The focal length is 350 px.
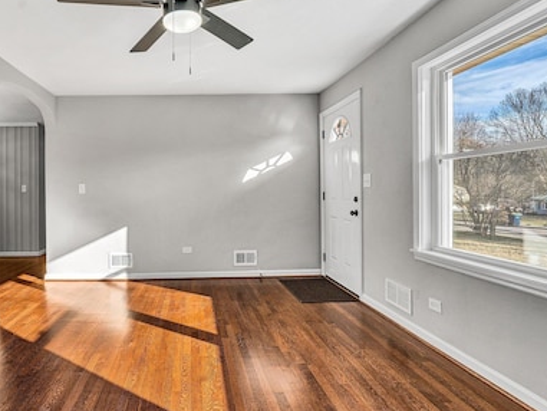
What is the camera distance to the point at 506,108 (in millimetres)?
2496

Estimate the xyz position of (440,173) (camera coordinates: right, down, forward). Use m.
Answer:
(1.18, -0.25, 2.95)

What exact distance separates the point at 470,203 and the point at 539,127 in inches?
25.6

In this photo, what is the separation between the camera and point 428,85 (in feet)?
9.81

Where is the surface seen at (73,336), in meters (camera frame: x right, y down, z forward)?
(-1.62, 1.06, 2.61)

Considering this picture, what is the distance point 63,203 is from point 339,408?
3.92m

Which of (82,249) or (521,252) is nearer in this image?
(521,252)

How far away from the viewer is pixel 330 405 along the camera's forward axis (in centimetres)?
204

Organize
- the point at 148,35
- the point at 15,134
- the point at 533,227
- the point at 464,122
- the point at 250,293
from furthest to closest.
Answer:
the point at 15,134, the point at 250,293, the point at 464,122, the point at 533,227, the point at 148,35

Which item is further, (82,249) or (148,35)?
(82,249)

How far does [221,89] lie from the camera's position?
441 cm

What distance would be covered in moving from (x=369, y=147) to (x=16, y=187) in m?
6.24

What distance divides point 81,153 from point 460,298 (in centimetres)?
423

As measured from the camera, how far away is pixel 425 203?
3.02 metres

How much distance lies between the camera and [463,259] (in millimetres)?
2717

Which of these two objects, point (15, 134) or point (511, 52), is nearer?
point (511, 52)

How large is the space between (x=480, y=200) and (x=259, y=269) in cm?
279

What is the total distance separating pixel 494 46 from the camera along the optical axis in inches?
98.0

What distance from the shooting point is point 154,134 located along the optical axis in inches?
174

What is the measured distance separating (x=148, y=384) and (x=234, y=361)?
0.61m

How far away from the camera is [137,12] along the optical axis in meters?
2.31

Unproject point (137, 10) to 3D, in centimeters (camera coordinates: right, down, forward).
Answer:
(-98, -137, 230)

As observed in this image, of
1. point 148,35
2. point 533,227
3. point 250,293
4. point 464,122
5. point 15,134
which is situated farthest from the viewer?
point 15,134
